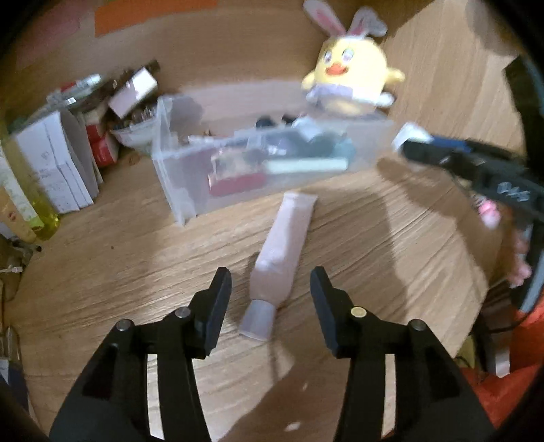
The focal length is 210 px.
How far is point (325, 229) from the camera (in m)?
0.189
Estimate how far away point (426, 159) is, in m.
0.121
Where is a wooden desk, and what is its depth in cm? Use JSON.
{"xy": [374, 245], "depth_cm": 17.9}
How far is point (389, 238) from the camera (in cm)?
18.5
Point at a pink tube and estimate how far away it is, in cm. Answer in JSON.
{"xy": [285, 250], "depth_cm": 16.5}
